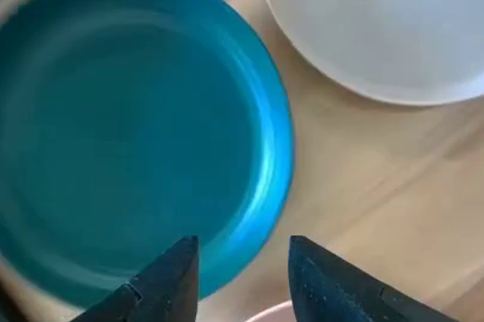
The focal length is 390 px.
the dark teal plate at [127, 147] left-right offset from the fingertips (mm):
65 to the left
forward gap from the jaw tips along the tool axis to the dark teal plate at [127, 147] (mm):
144
